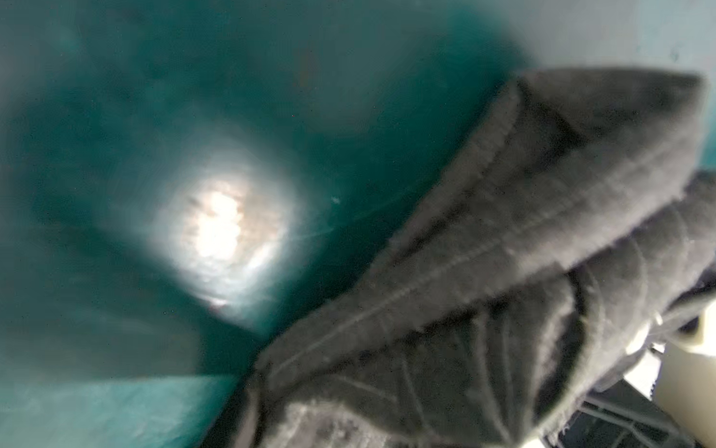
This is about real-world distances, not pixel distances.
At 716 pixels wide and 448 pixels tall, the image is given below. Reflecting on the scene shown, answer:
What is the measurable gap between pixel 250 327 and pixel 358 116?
2.15 inches

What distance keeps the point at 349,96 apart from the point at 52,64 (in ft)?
0.12

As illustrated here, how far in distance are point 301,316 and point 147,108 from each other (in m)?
0.06

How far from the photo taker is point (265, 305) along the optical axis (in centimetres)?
7.7

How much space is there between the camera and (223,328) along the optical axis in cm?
7.5

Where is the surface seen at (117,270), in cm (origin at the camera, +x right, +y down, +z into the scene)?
(-4.1, 0.7, 5.3)

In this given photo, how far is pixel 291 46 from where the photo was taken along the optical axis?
0.137ft

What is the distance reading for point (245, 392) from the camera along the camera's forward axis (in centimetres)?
8.2

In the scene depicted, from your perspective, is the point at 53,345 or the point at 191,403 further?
the point at 191,403

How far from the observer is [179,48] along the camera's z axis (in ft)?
0.12

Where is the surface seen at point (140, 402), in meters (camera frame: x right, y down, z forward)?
(-0.054, 0.041, 0.079)

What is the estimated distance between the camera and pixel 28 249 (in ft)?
0.14

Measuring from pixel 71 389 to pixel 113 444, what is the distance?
0.03 metres

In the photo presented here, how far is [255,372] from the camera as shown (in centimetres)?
8.8

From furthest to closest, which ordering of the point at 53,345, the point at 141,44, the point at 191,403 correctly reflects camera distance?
the point at 191,403 → the point at 53,345 → the point at 141,44

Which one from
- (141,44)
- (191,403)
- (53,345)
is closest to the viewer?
(141,44)

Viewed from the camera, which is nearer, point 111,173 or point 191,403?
point 111,173

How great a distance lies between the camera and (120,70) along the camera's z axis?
0.117ft

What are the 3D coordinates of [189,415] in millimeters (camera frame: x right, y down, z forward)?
(-49, 51, 93)

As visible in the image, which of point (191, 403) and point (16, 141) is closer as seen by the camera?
point (16, 141)

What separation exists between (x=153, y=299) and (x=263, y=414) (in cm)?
4.4

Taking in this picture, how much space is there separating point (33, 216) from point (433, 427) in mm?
77

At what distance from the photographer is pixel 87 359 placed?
2.44 inches
